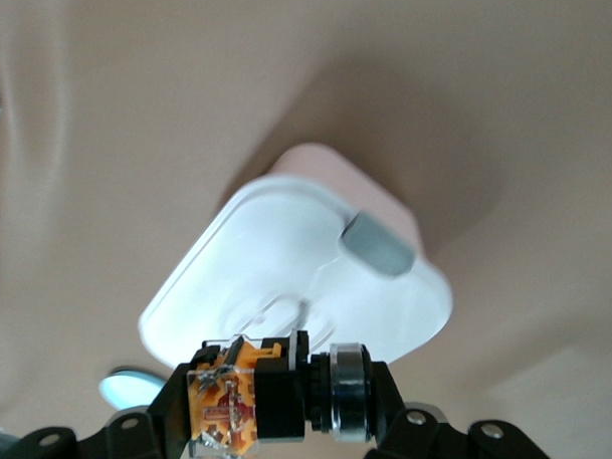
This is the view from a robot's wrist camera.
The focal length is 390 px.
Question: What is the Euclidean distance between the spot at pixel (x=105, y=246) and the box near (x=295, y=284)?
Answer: Around 38.4 cm.

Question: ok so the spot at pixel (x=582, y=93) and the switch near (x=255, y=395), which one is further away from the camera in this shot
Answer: The spot at pixel (x=582, y=93).

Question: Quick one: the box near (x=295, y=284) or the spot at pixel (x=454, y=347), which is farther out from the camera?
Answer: The spot at pixel (x=454, y=347).

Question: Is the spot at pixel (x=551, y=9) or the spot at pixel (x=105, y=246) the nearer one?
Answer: The spot at pixel (x=551, y=9).

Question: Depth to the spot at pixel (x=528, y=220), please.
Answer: Around 45.8 cm.

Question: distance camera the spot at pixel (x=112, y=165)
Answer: Around 50.5 cm.

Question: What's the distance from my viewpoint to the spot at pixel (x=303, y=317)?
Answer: Around 36.9 cm.

